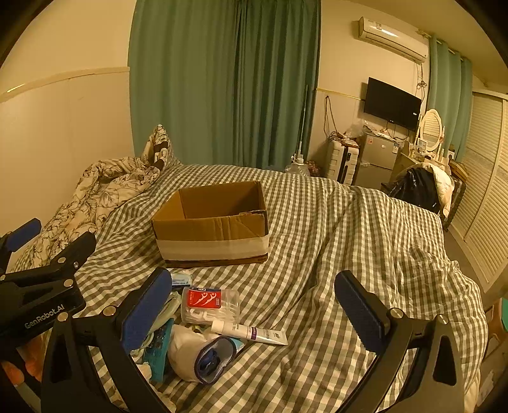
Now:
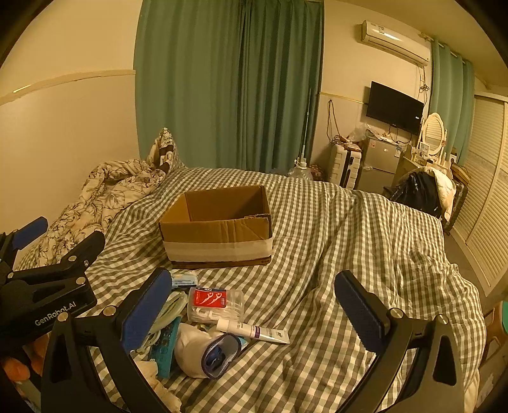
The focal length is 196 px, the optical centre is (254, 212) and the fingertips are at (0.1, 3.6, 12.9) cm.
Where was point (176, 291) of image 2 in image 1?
[172, 291]
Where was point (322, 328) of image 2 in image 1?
[321, 329]
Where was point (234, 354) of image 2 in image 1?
[229, 358]
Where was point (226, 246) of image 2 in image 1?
[221, 244]
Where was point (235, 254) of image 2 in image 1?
[230, 252]
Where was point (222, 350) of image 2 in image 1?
[217, 353]
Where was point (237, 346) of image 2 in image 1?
[232, 350]
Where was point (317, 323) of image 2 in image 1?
[316, 324]
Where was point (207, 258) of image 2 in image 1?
[201, 257]
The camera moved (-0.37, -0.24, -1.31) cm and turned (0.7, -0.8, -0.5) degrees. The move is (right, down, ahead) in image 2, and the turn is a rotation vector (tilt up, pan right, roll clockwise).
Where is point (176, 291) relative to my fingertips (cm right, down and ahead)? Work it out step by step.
Same point in image 1: (172, 291)
Lens distortion: too large to triangulate
Depth ≈ 30.2 cm
Right of the camera ≈ -13.4 cm
Down from the camera ≈ 13.5 cm
From the fingertips = (right, down, depth) - fingertips = (-13.4, 13.5, 30.2) - (0.1, 3.6, 12.9) = (-13.5, 9.9, 17.3) cm
Would closing now pinch that exact spot? no
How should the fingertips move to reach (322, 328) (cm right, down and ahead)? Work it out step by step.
Same point in image 1: (321, 329)
Lens distortion: too large to triangulate
Depth ≈ 23.7 cm
Right of the camera ≈ 9.9 cm
Down from the camera ≈ 16.8 cm
From the fingertips = (right, down, depth) - fingertips = (9.9, 16.8, 23.7) - (0.1, 3.6, 12.9) = (9.8, 13.2, 10.8) cm
Would closing now pinch that exact spot? no
